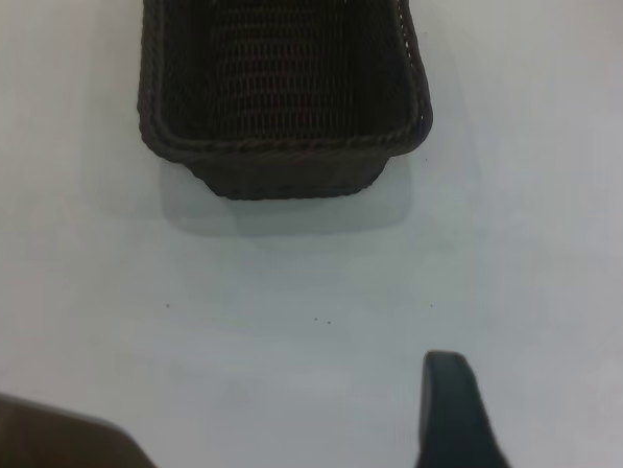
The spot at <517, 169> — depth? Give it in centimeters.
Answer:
54.4 cm
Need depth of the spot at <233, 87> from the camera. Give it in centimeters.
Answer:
55.3 cm
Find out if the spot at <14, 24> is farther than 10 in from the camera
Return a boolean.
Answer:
true
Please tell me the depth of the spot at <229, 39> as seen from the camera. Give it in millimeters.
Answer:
582 mm
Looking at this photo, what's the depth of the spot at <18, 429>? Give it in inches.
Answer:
15.9 in
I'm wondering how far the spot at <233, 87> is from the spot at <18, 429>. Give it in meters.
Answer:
0.314 m
